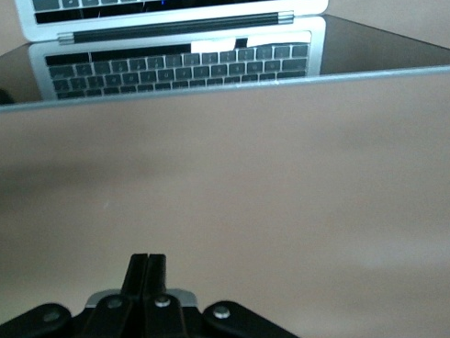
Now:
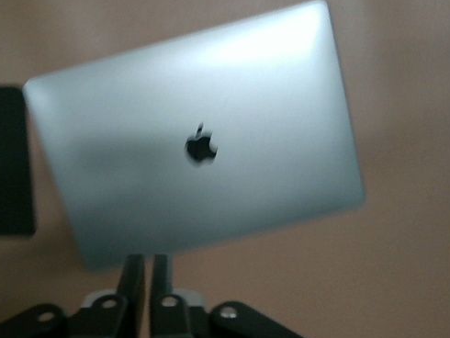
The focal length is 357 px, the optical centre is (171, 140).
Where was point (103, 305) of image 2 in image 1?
on the gripper
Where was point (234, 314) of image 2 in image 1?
on the gripper
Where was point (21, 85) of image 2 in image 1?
out of view
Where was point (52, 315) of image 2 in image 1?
on the gripper
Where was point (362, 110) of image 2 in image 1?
out of view
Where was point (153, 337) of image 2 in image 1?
on the gripper
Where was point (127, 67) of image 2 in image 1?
out of view
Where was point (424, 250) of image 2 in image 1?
hidden
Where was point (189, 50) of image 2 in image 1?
out of view
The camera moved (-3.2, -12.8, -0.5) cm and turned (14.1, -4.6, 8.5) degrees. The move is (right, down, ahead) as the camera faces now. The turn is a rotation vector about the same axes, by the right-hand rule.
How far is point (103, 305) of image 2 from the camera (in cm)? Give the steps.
Match in image 1: it moves with the camera, so can't triangulate
Depth ≈ 11.6 cm
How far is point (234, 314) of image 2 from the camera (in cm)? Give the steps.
Match in image 1: it moves with the camera, so can't triangulate
Depth ≈ 10.7 cm
